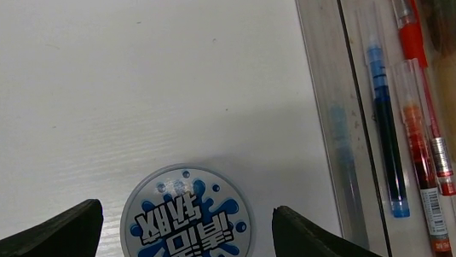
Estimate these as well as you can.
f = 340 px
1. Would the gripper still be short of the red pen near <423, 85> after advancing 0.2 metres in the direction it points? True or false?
false
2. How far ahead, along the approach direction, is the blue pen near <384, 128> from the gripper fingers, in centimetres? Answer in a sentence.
Depth-wise, along the approach, the blue pen near <384, 128> lies in front of the fingers by 8.0 centimetres.
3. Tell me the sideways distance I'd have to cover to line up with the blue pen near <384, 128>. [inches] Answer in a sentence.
Seen from the wrist camera, the blue pen near <384, 128> is offset from the fingertips by 5.0 inches right.
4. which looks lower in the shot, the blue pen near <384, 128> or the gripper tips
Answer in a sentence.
The gripper tips are lower in the shot.
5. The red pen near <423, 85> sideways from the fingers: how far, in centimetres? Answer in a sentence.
To be in line with the red pen near <423, 85>, the fingertips should slide 15.2 centimetres right.
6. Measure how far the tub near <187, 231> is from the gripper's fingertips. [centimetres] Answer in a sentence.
Measured at the fingertips, my distance to the tub near <187, 231> is 1.3 centimetres.
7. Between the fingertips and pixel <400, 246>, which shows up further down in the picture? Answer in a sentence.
In the picture, pixel <400, 246> appears further down.
